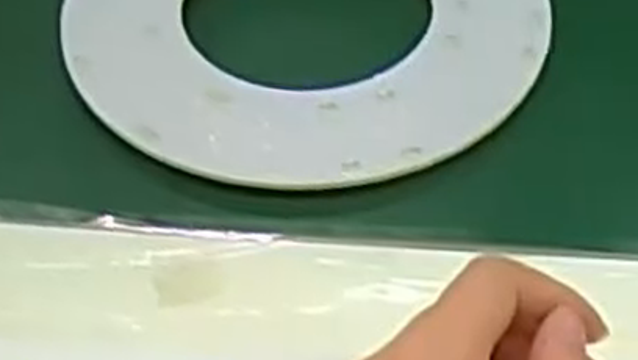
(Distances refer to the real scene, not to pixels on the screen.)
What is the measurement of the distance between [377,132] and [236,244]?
6.9 cm

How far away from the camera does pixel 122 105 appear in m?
0.469

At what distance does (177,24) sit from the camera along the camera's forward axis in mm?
497

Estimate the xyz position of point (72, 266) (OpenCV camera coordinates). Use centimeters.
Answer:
(-8.2, 2.9, 41.4)

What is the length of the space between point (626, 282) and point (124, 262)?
16.7 cm

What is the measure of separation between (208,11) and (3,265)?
0.479ft

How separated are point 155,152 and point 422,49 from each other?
0.367 feet

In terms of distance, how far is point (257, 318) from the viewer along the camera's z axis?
40.8 cm

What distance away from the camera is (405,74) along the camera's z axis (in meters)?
0.467

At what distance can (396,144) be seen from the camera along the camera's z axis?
446mm

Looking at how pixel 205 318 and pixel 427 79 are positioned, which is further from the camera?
pixel 427 79

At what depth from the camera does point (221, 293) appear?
1.348 ft

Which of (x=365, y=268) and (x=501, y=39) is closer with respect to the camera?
(x=365, y=268)

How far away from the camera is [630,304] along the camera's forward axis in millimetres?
398

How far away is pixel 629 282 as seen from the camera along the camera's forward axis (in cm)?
40.5

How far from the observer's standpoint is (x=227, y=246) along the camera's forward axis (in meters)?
0.420

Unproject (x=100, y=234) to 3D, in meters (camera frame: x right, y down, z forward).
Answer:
(-0.074, 0.018, 0.422)

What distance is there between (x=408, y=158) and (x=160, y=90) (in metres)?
0.100

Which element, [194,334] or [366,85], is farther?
[366,85]

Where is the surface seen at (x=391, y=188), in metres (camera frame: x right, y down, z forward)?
(0.028, 0.003, 0.469)

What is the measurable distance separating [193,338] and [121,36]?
145mm
